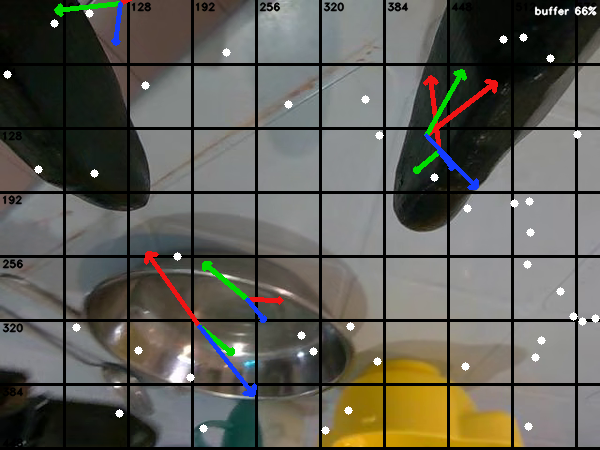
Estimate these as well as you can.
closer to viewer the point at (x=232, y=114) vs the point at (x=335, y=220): The point at (x=232, y=114)
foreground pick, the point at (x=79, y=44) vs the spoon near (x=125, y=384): The point at (x=79, y=44)
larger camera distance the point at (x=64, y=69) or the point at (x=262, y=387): The point at (x=262, y=387)
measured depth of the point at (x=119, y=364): 35.0 centimeters
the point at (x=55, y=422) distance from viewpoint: 19.2 centimeters
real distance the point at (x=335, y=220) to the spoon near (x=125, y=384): 28.1 centimeters
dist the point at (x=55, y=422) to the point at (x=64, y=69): 19.6 centimeters
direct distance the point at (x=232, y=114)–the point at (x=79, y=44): 8.5 centimeters
